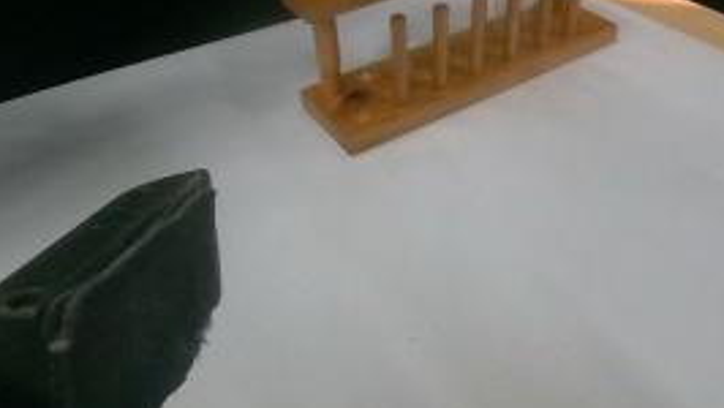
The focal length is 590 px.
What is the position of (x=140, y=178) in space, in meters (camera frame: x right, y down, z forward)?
(-0.131, -0.016, 0.372)

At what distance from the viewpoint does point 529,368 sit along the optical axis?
247 mm

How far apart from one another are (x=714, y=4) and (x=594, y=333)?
145.6 centimetres

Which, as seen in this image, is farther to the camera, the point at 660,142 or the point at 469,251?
the point at 660,142

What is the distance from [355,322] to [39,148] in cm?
25.8

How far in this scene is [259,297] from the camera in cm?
29.3

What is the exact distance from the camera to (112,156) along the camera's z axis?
1.280 ft

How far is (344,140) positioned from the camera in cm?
36.4

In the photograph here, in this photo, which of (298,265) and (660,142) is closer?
(298,265)

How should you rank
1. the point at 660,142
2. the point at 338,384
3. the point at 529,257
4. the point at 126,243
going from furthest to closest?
the point at 660,142
the point at 529,257
the point at 338,384
the point at 126,243

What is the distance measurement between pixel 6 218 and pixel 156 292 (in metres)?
0.33

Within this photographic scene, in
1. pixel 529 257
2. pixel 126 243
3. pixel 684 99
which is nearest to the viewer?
pixel 126 243

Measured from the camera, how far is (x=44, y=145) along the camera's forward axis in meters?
0.41

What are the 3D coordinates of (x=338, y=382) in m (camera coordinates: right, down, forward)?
(-0.009, 0.074, 0.255)

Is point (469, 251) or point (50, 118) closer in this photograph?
point (469, 251)

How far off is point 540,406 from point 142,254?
0.663 ft

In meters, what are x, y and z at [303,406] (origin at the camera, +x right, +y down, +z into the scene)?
(-0.022, 0.081, 0.249)

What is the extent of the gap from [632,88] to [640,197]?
0.377ft

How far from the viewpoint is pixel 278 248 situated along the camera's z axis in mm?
316

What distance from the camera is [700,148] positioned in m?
0.34

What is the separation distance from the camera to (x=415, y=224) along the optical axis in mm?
316

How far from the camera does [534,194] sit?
323 millimetres

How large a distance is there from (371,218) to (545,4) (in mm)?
211
